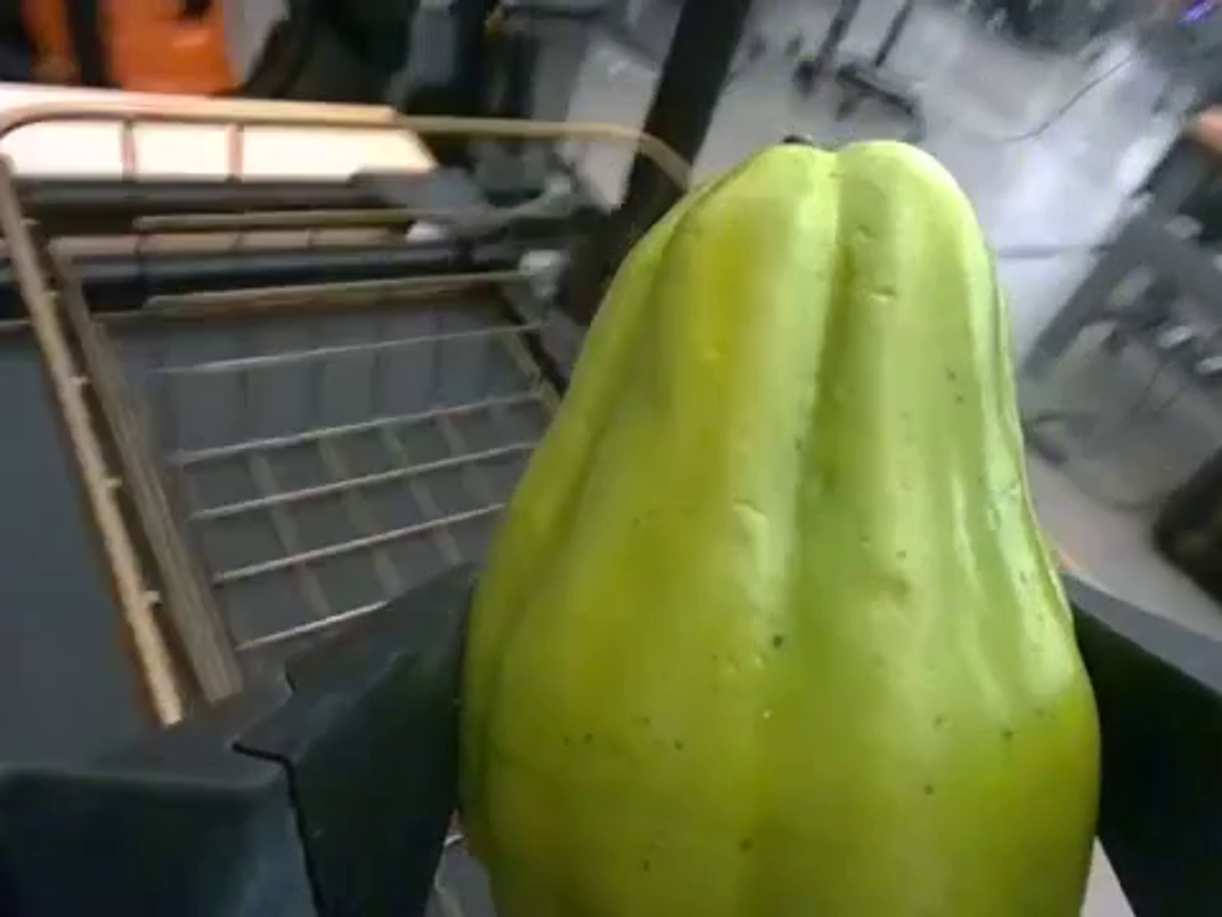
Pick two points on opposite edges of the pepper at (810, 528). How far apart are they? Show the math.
Physical size ~ 5.5 cm
Edges: (500, 528), (1037, 528)
Size in the image = 1037 - 500 = 537 px
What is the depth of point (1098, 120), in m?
4.677
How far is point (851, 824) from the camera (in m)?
0.067
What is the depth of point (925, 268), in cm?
7.8
